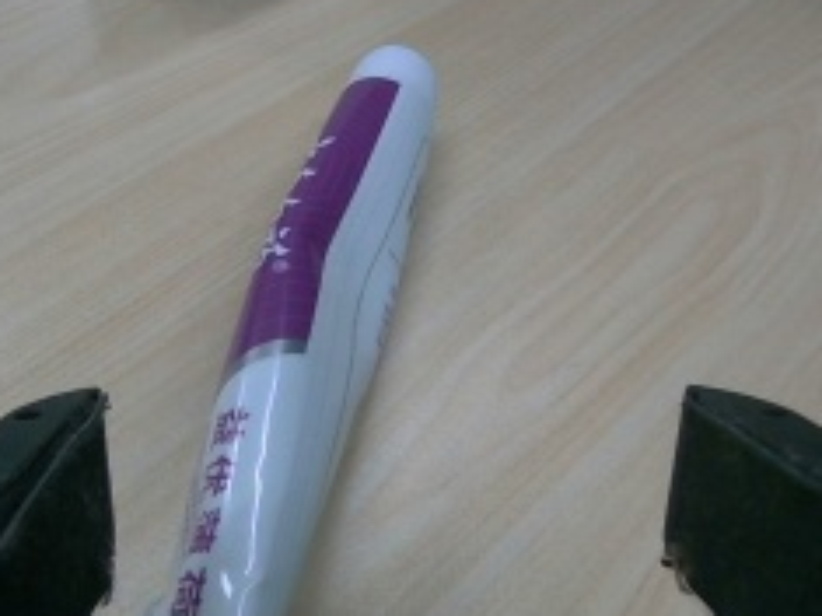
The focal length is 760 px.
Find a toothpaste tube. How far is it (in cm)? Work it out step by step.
Position in the image: (323, 285)
Endpoints: (218, 394), (344, 436)
Apparent span = sqrt((344 - 218)^2 + (436 - 394)^2) = 133 px
True span: about 2.6 cm
Distance = focal length * true span / apparent span = 760 * 2.6 / 133 = 14.9 cm
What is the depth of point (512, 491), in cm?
16.3
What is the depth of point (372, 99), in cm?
20.1
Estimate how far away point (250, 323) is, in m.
0.154
